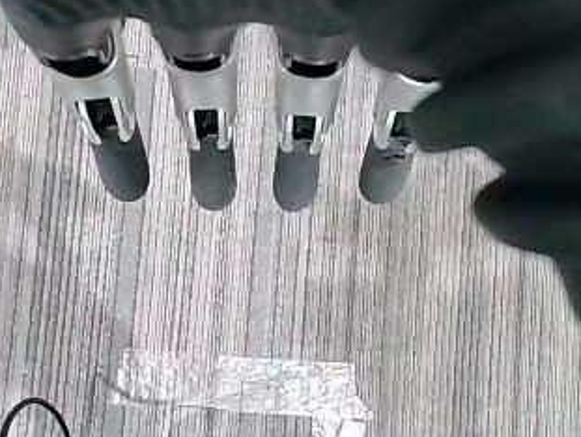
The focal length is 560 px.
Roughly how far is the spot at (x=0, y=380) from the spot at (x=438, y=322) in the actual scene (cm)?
44.3 cm
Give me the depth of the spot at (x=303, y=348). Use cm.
56.1 cm
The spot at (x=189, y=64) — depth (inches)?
5.7 in
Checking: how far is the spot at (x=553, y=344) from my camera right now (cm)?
59.7 cm
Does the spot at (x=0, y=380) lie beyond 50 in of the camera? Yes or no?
No
